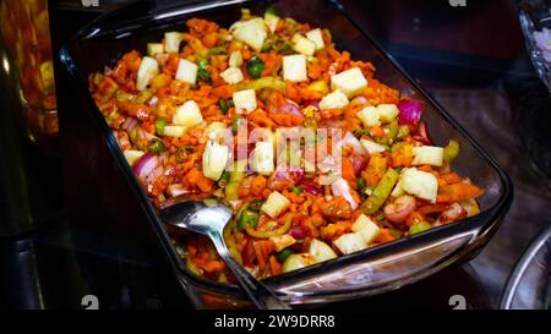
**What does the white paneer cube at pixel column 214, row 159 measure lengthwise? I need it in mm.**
26 mm

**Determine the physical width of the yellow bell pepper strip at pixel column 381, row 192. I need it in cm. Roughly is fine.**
1 cm

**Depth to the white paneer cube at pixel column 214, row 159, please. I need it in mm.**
769 mm

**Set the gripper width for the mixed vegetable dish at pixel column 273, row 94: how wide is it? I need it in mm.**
195 mm

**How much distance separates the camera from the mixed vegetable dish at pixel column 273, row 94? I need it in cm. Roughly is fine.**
83 cm

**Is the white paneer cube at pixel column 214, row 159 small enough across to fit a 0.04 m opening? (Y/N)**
Y

